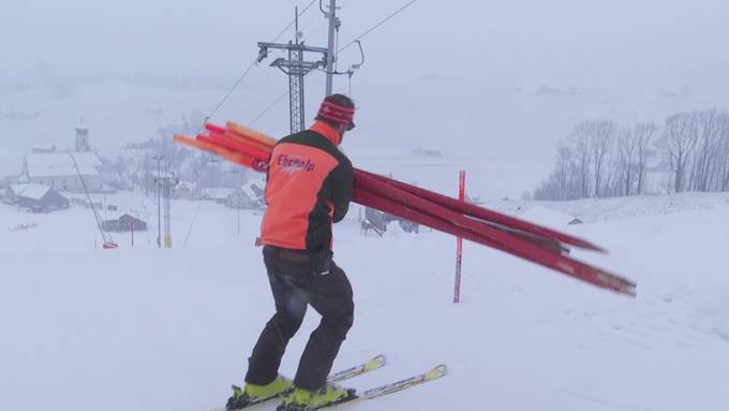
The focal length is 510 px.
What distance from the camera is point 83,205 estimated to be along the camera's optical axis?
60062mm

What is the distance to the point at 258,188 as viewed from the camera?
193 ft

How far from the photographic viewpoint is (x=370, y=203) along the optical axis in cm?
282

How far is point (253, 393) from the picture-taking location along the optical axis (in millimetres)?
3020

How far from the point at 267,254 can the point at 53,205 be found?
6279 cm

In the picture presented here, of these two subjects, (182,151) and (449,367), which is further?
(182,151)

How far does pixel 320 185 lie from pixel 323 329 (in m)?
0.86

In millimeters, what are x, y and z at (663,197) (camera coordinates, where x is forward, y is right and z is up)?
(28828, 16800, 422)

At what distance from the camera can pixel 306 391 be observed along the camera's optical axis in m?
2.86

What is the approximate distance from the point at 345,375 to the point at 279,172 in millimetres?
1565

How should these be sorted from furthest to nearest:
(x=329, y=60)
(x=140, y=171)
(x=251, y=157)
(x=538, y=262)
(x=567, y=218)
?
(x=140, y=171)
(x=567, y=218)
(x=329, y=60)
(x=251, y=157)
(x=538, y=262)

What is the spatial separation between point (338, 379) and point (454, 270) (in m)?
3.75

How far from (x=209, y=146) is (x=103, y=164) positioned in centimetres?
7884

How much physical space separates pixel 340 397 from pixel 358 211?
38.5m

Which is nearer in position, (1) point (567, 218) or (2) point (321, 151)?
(2) point (321, 151)

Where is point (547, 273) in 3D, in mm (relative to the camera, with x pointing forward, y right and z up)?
(6141, 2191, -809)

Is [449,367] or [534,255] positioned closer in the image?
[534,255]

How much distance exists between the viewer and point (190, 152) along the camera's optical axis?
5962 centimetres

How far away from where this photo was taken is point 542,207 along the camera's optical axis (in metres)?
29.2

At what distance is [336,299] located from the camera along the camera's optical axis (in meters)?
2.81

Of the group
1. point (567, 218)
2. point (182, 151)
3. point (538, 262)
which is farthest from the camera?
point (182, 151)

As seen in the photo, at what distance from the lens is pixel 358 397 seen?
314 centimetres

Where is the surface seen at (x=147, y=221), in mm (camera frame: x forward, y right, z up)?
(52281, -22153, -1641)
